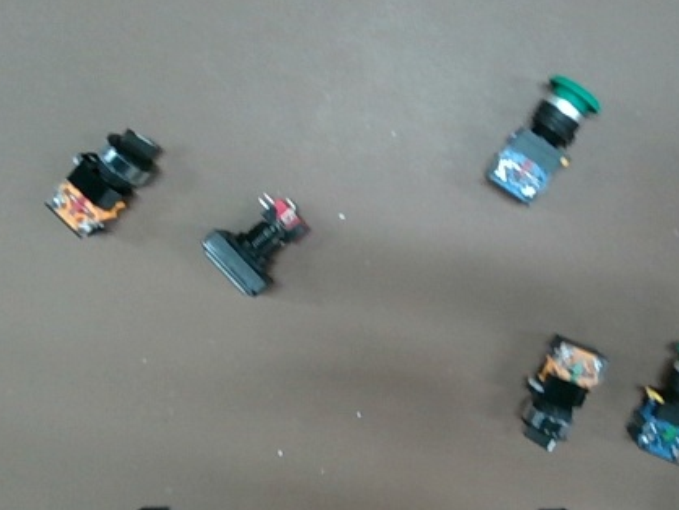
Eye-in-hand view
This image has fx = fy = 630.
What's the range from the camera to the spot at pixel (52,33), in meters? Looks like 0.452 m.
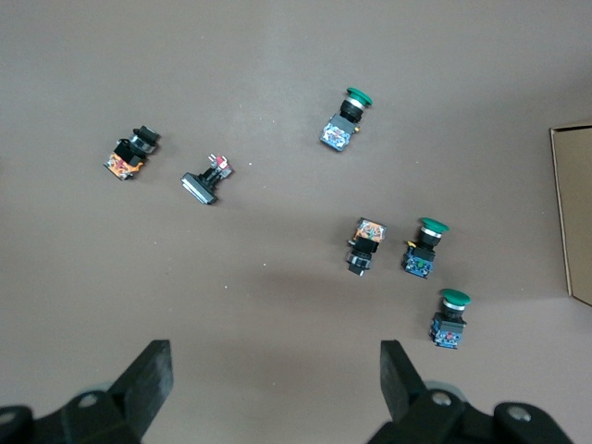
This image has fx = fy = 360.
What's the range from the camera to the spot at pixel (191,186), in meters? Looks like 0.479 m.
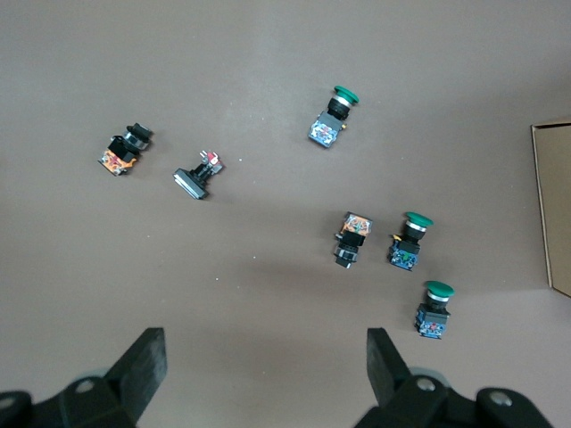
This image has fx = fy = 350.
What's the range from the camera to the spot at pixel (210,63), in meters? Looks like 0.478 m.
